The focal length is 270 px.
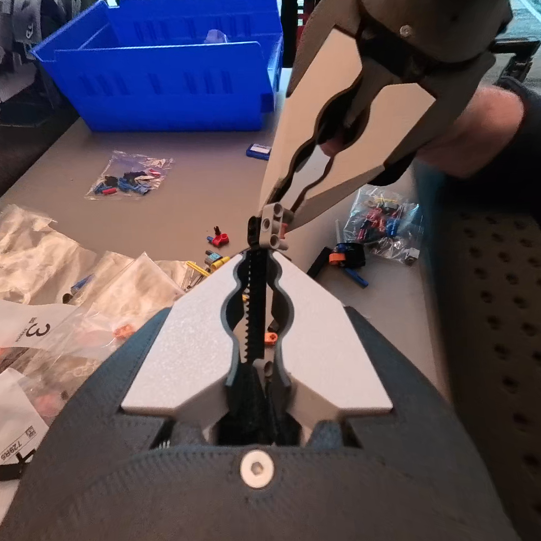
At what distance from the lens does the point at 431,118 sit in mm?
143

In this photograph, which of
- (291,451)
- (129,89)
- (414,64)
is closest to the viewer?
(291,451)

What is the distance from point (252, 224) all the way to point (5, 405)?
18.8 cm

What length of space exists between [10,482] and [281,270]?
19.4cm

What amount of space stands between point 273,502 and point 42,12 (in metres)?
0.591

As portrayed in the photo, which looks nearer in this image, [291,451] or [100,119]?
[291,451]

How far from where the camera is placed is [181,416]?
0.197 feet

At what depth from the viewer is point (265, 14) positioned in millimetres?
440

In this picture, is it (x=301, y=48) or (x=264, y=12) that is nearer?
(x=301, y=48)

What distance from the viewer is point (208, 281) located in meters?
0.107

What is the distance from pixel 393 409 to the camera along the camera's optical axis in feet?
0.206

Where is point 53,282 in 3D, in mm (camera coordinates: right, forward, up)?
(-209, 248, -13)

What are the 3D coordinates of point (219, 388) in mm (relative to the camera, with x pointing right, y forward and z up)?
(-13, 67, -30)

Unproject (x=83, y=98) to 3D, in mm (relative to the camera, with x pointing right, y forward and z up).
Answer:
(-255, 365, 231)

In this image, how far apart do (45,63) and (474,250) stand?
518 mm

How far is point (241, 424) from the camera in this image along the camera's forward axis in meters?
0.103

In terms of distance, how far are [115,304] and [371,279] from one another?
234mm

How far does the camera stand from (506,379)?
0.588 feet

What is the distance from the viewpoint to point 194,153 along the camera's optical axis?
14.57 inches

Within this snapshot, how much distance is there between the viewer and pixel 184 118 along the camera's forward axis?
0.384 meters

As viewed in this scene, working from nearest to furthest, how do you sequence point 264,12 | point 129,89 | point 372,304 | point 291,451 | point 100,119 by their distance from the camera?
point 291,451
point 372,304
point 129,89
point 100,119
point 264,12

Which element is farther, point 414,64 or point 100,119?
point 100,119
